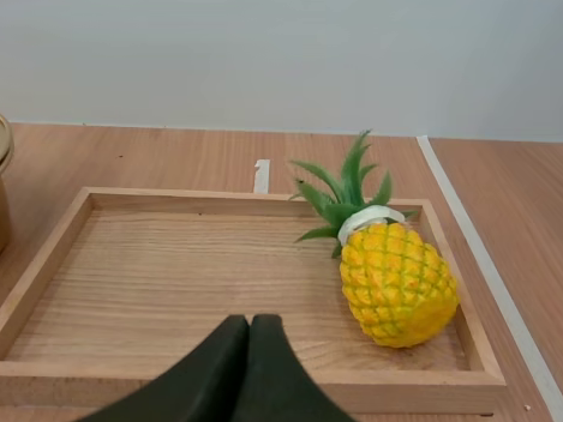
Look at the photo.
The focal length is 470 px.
1. Find the distance between the yellow pineapple at (399, 282) and the camera. Measure in inches. Return JSON.
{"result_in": 9}
2. What's the z-distance of the wooden tray at (33, 277) from the camera in inches? Return JSON.
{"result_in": 11}
3. Measure how far the yellow pineapple at (399, 282) and the wooden tray at (33, 277) are from each other. Measure in inches. Return JSON.
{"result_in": 8}
4. What's the z-distance of point (479, 30) from the camera in inches? Return JSON.
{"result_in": 16}
5. Estimate depth: point (241, 41). Measure in inches. Return JSON.
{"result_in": 17}
